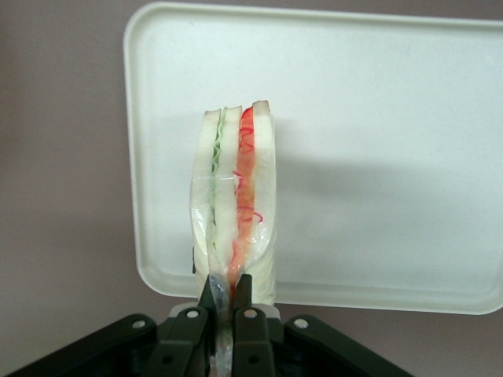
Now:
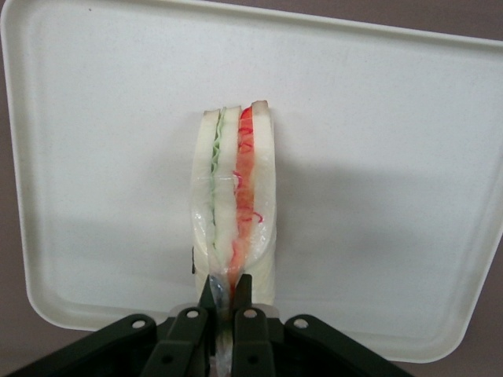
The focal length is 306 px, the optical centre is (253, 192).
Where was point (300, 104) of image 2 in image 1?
[369, 91]
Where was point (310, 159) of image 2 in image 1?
[377, 138]
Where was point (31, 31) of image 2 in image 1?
[144, 45]
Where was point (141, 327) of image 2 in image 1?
on the gripper
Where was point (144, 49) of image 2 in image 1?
[236, 53]
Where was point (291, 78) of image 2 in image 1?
[362, 70]
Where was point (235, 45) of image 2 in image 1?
[313, 45]
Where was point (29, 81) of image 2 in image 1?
[141, 86]
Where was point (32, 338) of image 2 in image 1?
[137, 306]
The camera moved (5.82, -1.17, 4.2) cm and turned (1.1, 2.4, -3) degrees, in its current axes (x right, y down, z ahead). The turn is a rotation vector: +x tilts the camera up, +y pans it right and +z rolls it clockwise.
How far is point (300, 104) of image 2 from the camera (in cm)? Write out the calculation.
Match in image 1: (369, 91)
Lens distortion: small
Without the rotation = (369, 91) rotated by (-1.1, -2.4, 3) degrees = (359, 105)
Shift in x = 359 - 300 = 59 px
Pixels from centre = 359 - 253 = 106 px
Depth = (focal length * move right - pixels from centre * move ahead) / shift = (306 * 5.82 - 106 * 4.2) / 59 = (1780.92 - 445.2) / 59 = 1335.72 / 59 = 22.6 cm
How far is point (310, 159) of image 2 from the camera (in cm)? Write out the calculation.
Match in image 1: (377, 138)
Lens distortion: small
Without the rotation = (377, 138) rotated by (-1.1, -2.4, 3) degrees = (364, 151)
Shift in x = 364 - 310 = 54 px
Pixels from centre = 364 - 253 = 111 px
Depth = (focal length * move right - pixels from centre * move ahead) / shift = (306 * 5.82 - 111 * 4.2) / 54 = (1780.92 - 466.2) / 54 = 1314.72 / 54 = 24.3 cm
